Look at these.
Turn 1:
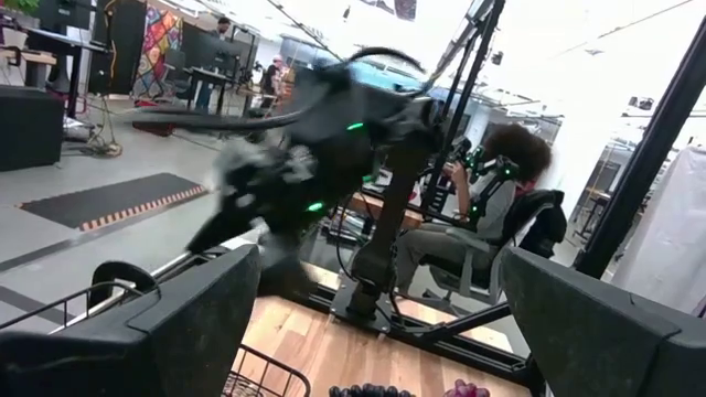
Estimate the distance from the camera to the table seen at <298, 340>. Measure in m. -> 0.62m.
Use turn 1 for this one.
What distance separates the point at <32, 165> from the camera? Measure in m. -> 2.71m.
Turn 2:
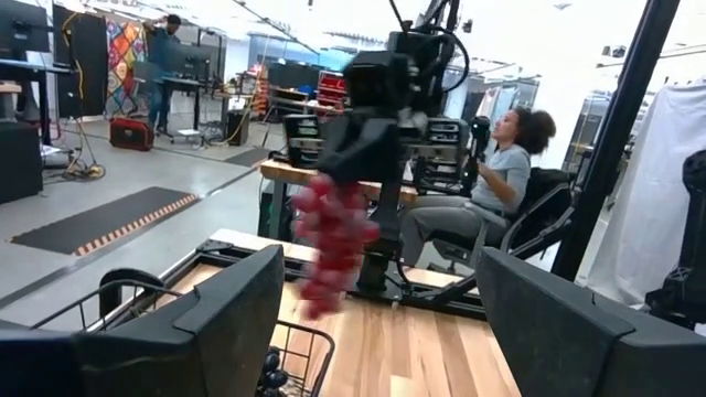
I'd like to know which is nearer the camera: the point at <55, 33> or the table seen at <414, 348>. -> The table seen at <414, 348>.
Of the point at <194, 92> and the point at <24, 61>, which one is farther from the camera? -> The point at <194, 92>.
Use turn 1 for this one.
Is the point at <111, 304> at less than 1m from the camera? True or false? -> True.
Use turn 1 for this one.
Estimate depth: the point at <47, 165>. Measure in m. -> 2.84m.
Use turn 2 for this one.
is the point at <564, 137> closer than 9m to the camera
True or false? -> True.
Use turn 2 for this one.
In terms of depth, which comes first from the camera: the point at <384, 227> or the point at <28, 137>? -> The point at <384, 227>.
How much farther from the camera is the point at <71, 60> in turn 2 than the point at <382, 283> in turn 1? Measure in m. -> 2.89m.
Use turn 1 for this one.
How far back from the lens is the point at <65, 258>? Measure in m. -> 1.87m.
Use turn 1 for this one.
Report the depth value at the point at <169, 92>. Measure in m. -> 4.90m.
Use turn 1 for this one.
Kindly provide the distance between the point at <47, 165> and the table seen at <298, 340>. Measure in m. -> 3.29m.
